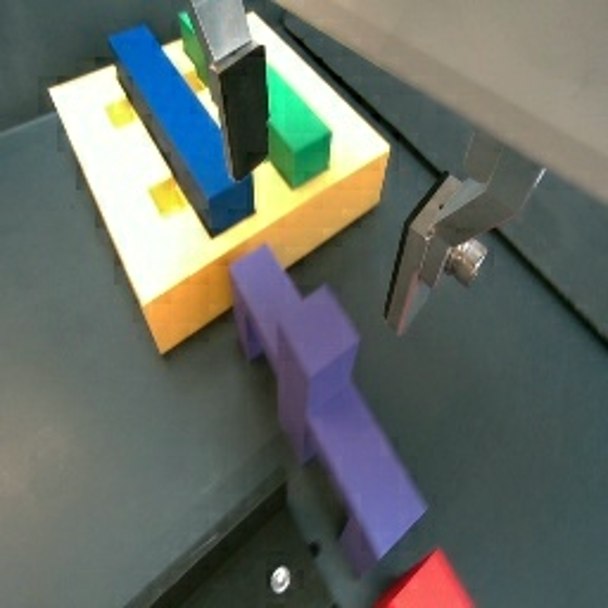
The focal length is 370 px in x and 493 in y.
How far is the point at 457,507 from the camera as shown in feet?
0.811

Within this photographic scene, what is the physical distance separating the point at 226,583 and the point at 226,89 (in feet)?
0.653

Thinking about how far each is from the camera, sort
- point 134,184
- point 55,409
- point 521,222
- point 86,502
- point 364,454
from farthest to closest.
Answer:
point 521,222 > point 134,184 > point 55,409 > point 86,502 > point 364,454

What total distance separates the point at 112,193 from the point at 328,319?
202mm

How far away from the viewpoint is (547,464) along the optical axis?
263 millimetres

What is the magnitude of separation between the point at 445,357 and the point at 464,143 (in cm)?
17.8

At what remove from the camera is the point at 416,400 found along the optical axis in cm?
28.1

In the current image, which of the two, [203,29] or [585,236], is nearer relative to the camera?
[203,29]

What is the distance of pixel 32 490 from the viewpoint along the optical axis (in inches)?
9.44

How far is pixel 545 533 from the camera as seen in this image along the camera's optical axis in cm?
24.2

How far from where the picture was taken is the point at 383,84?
16.85 inches

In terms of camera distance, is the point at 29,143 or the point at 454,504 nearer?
the point at 454,504

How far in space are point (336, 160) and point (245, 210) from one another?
91 mm

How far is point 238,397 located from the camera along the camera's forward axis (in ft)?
0.903

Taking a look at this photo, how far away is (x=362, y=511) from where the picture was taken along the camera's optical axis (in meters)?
0.179

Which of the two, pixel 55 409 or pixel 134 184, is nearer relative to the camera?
pixel 55 409

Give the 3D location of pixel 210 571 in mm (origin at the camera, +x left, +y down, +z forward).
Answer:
(49, 114, 208)

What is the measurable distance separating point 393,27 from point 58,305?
32.1 centimetres

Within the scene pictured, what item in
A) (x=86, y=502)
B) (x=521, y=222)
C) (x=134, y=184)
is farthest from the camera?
(x=521, y=222)

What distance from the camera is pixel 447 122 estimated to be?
38.4 cm

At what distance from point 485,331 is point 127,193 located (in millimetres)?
305

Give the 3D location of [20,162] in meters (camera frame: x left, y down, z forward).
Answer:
(0.287, -0.110, 0.380)

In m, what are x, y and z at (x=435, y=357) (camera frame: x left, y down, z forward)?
(-0.112, 0.033, 0.298)
